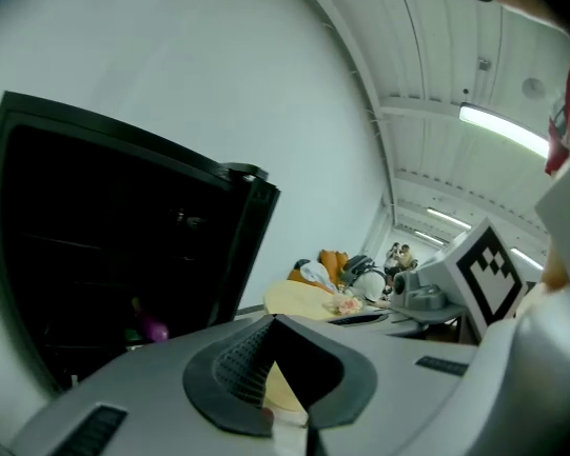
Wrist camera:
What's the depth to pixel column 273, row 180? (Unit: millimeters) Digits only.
1039
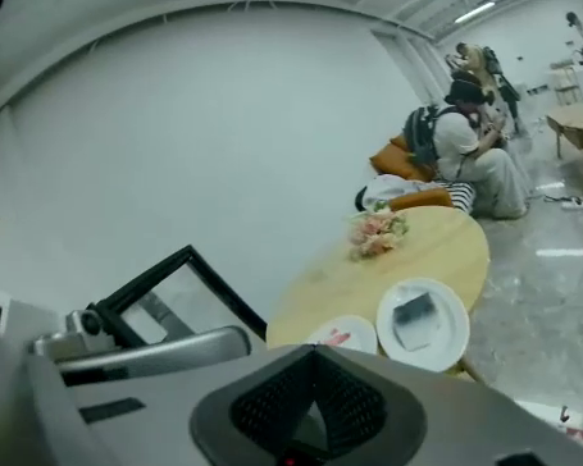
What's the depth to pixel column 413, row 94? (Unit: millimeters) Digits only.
2054
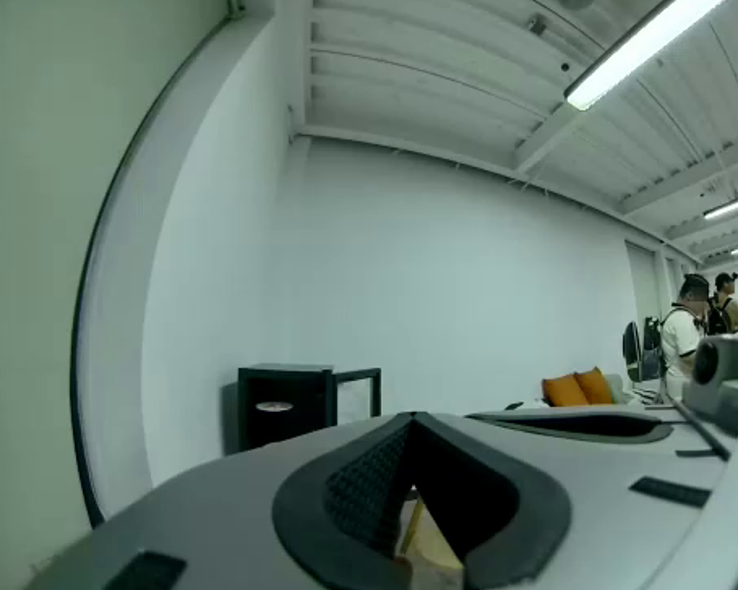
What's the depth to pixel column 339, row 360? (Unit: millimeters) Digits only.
1525
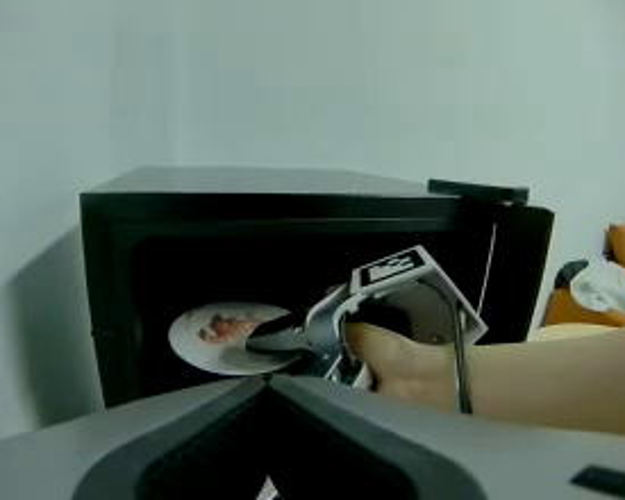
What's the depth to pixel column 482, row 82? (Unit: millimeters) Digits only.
977
